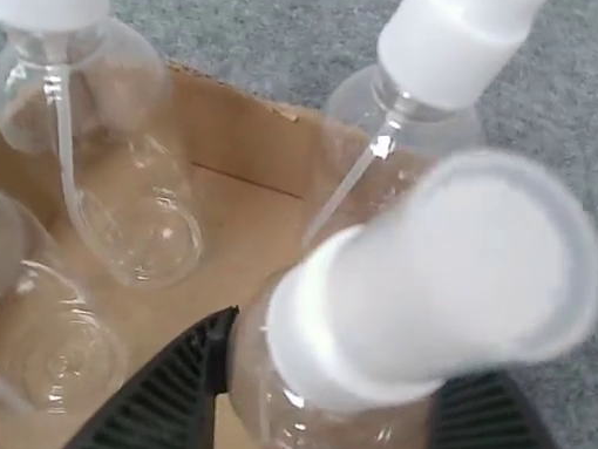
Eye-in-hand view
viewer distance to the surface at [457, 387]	0.10 metres
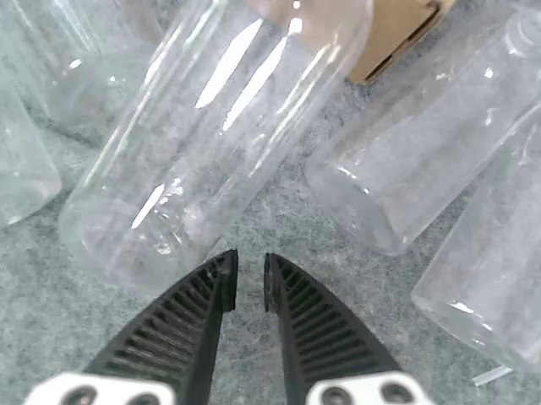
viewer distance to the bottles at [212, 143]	0.14 metres
